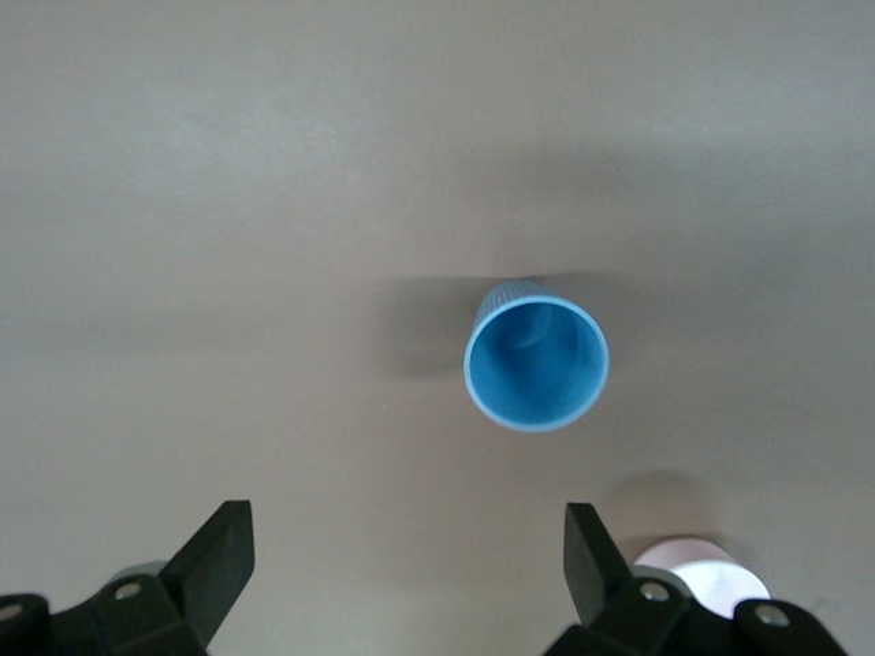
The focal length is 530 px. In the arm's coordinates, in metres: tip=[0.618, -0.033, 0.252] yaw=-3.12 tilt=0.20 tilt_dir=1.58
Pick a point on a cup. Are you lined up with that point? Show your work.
Cup: at (536, 354)
Going straight down, the gripper lands at: (428, 322)
Gap right in the image ≈ 0.081 m
Gap up in the image ≈ -0.022 m
Image right, in the arm's axes = (cos(yaw), sin(yaw)) = (cos(-3.12), sin(-3.12)) = (-1.000, -0.022)
Image up, in the arm's axes = (-sin(yaw), cos(yaw)) = (0.022, -1.000)
Move = gap right × image right + gap up × image up = 0.081 × (-1.000, -0.022) + (-0.022) × (0.022, -1.000) = (-0.081, 0.020) m
New position = tip + move = (0.618, -0.033) + (-0.081, 0.020) = (0.537, -0.013) m
Length of the move = √((-0.081)² + 0.020²) = 0.083 m
Lined up (within 0.02 m)? 0.083 ≥ 0.02, so no
